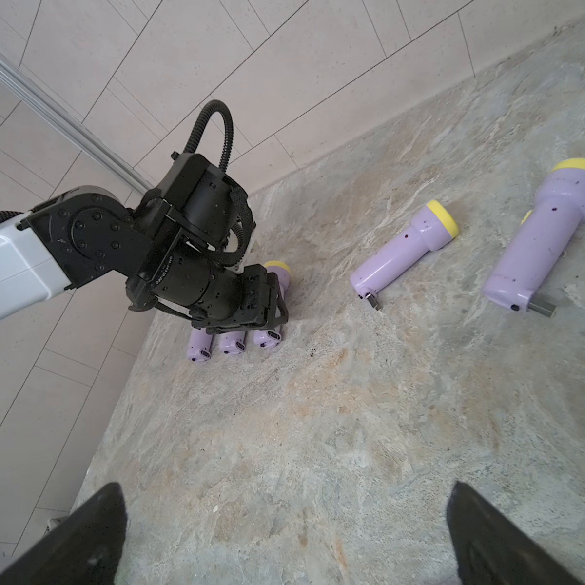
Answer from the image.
[INFO] the plug at column 374, row 303 ahead of fingertips along the tool axis: 11.2 inches
[INFO] the plug at column 374, row 303 offset from gripper (L/R): 4.2 inches to the right
